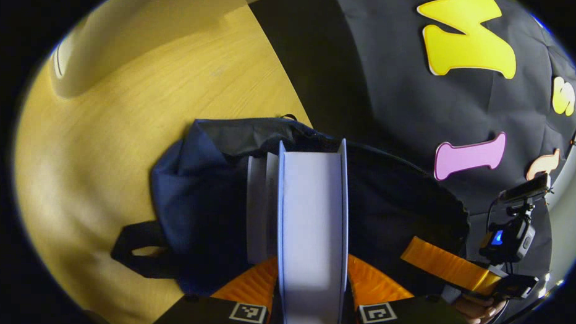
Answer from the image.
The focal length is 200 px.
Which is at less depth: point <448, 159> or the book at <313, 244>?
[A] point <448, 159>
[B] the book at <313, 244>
B
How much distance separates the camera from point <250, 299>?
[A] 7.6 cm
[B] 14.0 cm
A
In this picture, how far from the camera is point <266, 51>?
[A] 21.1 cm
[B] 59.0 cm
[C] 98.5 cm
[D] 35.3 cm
D
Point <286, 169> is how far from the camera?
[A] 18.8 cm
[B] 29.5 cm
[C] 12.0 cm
C
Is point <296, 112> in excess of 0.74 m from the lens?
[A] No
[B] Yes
A
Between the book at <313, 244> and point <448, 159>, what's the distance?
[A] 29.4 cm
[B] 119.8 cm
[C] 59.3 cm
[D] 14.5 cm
C
